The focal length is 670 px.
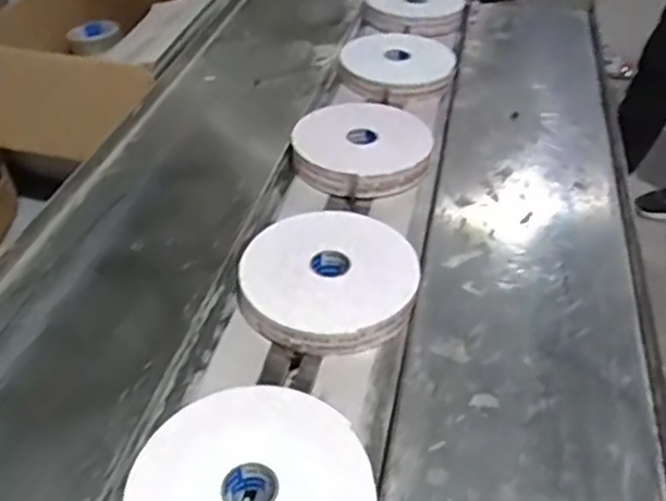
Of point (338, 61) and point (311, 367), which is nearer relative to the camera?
point (311, 367)

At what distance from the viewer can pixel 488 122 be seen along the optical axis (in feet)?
3.021

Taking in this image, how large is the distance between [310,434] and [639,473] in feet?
0.834

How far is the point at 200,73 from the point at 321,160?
269 mm

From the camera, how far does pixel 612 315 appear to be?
2.110 ft

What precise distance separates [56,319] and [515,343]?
0.423m

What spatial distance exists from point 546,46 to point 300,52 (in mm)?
385

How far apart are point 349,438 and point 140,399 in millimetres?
178

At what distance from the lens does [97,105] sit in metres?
0.915

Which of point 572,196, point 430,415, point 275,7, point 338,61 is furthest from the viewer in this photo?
point 275,7

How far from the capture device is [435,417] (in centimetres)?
54.7

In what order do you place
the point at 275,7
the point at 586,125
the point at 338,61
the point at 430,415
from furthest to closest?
the point at 275,7
the point at 338,61
the point at 586,125
the point at 430,415

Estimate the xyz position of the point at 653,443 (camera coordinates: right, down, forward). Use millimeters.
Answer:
(257, 155, 540)

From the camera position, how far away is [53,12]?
3.786ft

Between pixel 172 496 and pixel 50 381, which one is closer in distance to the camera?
pixel 172 496

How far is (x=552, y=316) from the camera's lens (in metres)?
0.643

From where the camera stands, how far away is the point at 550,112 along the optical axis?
0.923 metres

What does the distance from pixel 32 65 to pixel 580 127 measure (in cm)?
73.5

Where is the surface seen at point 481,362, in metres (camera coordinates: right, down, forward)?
(0.131, 0.099, 0.595)

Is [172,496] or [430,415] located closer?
[172,496]

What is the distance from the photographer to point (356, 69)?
0.981 meters

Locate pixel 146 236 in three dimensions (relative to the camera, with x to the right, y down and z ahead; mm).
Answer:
(-196, -14, 707)

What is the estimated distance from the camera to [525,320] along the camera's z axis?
2.101 feet
